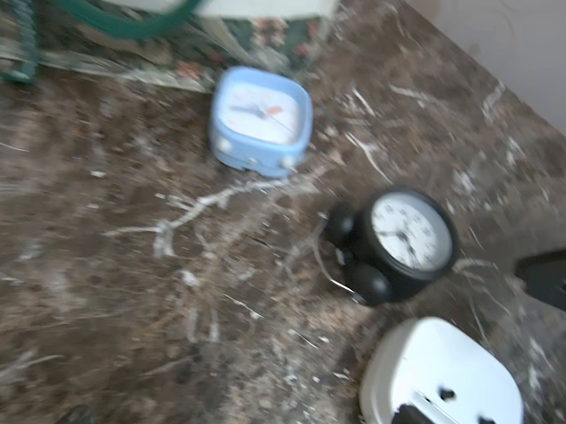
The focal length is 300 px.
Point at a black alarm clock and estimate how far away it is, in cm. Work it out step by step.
Location: (396, 241)
Opposite edges: (342, 264), (448, 217)
Span in pixels = sqrt((448 - 342)**2 + (264 - 217)**2) = 116 px
Physical span ~ 9.5 cm
Depth = focal length * physical span / span in pixels = 300 * 9.5 / 116 = 24.6 cm
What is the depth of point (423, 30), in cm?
45.2
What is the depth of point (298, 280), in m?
0.257
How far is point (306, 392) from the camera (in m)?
0.223
